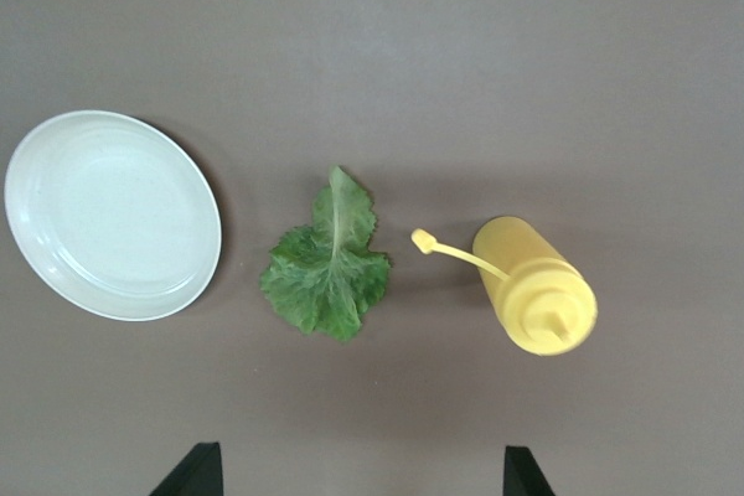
The leaf at (324,278) is positioned to the gripper's left.
The in-plane displacement between the gripper axis and the cream plate at (112,210) amounts to 26.3 centimeters to the left and 9.5 centimeters up.
Straight-line range from the fingertips to the yellow squeeze bottle at (541,299): 18.3 centimeters.
Seen from the camera, the cream plate at (112,210) lies at a depth of 45.9 centimeters.
Going by the hand-eye camera, the hand must shift toward the leaf at (324,278) up.
